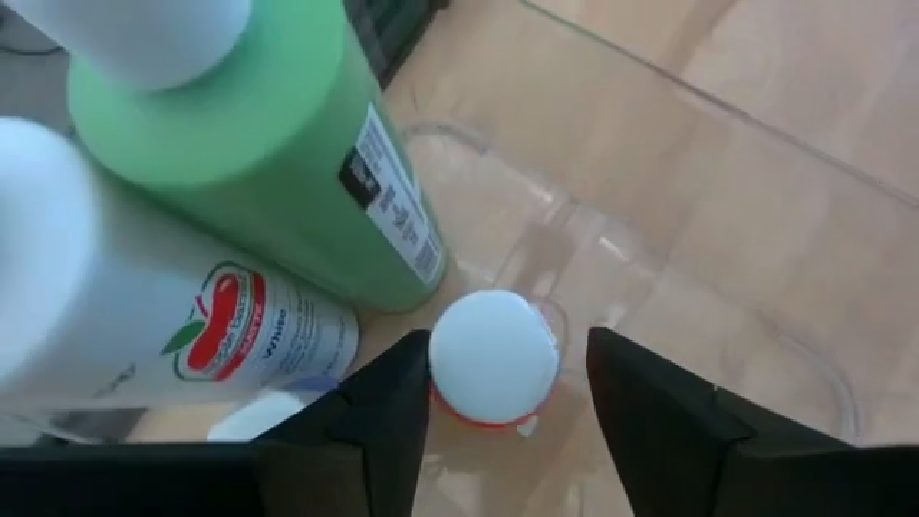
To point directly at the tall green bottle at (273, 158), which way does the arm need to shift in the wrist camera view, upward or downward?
Up.
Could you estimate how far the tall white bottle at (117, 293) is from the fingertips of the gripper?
About 3.0 in.
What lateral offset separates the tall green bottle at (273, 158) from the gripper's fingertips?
1.5 in left.
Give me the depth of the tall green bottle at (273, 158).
About 2.8 in.
